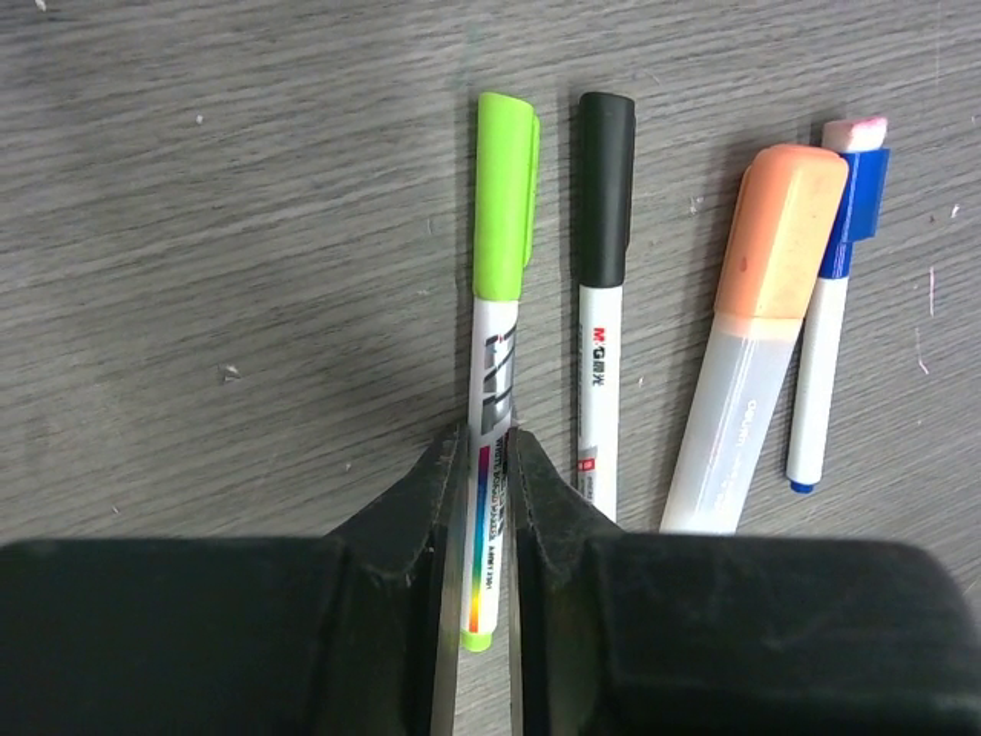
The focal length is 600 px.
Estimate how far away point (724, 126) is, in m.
0.145
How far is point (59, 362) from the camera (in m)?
0.116
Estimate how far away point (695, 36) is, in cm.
13.5
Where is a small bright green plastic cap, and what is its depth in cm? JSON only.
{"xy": [475, 643], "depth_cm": 16.4}
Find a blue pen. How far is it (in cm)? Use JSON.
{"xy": [856, 138], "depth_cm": 14.4}
